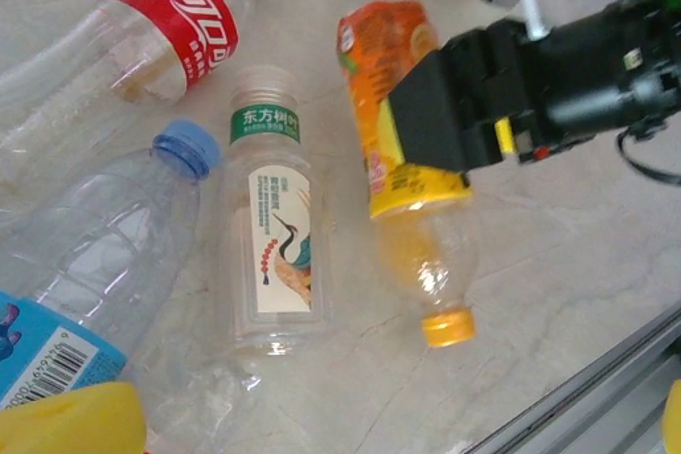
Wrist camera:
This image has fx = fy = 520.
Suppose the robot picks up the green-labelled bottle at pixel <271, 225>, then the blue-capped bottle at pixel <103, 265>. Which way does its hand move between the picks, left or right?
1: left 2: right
1: left
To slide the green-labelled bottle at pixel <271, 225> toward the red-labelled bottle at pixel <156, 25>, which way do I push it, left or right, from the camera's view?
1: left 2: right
1: left
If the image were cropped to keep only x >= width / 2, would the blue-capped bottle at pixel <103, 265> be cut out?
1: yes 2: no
1: yes
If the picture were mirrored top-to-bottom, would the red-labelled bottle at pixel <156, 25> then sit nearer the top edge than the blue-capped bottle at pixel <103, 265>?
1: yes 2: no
2: no
